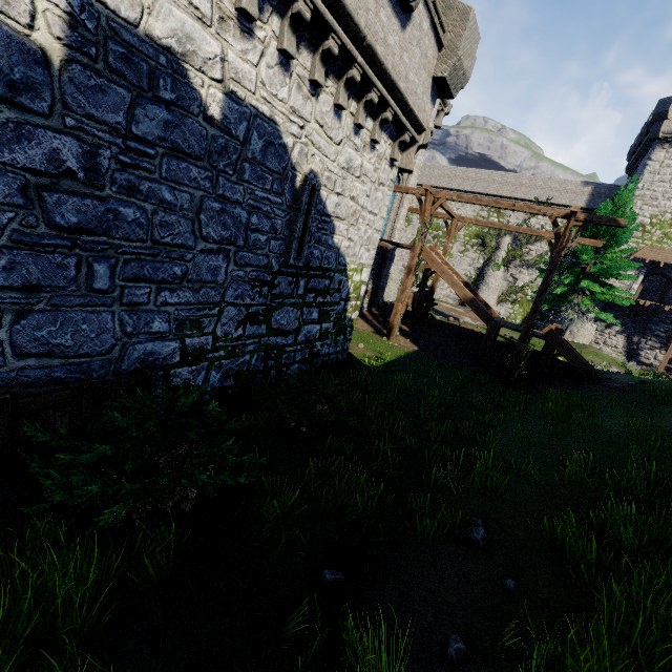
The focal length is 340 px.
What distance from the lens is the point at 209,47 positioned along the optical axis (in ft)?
17.0

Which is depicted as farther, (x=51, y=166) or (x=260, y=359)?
(x=260, y=359)

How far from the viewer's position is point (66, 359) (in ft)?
16.5

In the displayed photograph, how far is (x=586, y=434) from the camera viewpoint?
30.8ft

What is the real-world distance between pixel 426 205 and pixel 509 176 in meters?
29.5

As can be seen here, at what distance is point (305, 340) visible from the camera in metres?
10.4

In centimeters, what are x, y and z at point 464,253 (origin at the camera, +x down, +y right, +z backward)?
(-1036, 1617, -4225)

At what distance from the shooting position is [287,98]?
6730 millimetres

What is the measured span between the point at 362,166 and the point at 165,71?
6016 millimetres

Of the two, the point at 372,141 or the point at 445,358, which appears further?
the point at 445,358

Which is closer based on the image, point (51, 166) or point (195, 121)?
point (51, 166)

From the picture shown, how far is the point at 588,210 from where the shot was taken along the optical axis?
35312mm

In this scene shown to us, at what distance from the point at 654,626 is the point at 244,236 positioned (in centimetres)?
835

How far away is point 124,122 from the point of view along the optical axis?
462 cm

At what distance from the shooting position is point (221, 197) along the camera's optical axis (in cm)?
627

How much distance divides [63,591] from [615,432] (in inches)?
472

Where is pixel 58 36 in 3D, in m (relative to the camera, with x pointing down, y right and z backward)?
(-3.41, -3.16, -3.82)

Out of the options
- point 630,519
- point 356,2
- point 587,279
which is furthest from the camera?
point 587,279

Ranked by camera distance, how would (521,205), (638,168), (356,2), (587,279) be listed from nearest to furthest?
(356,2) → (521,205) → (587,279) → (638,168)

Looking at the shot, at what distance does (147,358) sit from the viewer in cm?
615

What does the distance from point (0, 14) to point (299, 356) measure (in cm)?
839

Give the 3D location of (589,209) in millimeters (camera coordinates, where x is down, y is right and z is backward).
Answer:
(-13262, 26579, -35219)

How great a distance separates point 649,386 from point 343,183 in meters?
13.9
